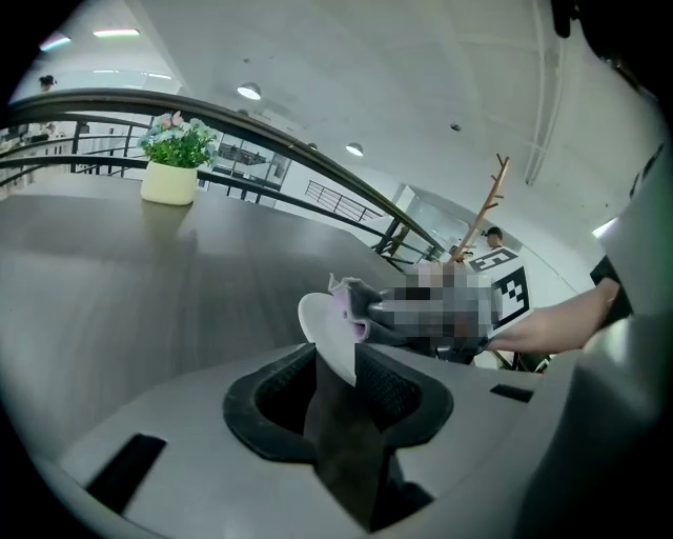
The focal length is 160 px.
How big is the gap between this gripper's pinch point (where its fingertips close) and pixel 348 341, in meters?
0.073

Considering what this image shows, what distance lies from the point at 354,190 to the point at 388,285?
0.600m

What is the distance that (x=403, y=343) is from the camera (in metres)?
0.182

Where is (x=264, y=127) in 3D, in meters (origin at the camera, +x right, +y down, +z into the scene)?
(-0.249, -0.478, 0.419)

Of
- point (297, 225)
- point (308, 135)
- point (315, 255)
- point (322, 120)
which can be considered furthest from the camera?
point (308, 135)

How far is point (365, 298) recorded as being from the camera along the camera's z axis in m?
0.206

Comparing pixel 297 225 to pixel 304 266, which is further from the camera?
pixel 297 225

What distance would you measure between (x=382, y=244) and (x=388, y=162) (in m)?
4.248

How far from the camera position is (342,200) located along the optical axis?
5.848m

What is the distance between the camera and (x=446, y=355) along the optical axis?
16.2 cm

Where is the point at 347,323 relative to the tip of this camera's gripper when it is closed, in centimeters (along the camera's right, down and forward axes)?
(0.6, 2.2, 9.0)

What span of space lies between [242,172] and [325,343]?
8053 mm

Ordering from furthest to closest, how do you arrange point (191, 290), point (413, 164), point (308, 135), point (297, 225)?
point (308, 135) → point (413, 164) → point (297, 225) → point (191, 290)

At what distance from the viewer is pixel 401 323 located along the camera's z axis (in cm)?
17.5

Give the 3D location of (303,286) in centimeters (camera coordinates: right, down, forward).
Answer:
(-5.0, 3.2, 23.7)

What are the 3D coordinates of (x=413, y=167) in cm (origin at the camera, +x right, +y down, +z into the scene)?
(209.6, -266.5, 367.1)

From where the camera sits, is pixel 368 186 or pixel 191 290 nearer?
pixel 191 290

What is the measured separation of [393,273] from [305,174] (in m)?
7.285

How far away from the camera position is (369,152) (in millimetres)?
4437

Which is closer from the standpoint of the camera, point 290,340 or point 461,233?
point 290,340

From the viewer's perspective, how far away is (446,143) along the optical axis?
279.3cm

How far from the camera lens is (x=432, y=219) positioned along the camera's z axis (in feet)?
16.147

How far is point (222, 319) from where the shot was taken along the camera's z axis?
127 mm

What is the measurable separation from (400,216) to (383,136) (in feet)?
14.883

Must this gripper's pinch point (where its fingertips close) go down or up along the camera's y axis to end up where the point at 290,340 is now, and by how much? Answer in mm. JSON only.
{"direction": "down", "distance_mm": 21}

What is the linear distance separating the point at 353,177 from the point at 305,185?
22.196 feet

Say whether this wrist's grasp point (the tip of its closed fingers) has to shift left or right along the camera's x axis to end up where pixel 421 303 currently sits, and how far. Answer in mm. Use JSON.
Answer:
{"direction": "right", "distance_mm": 91}
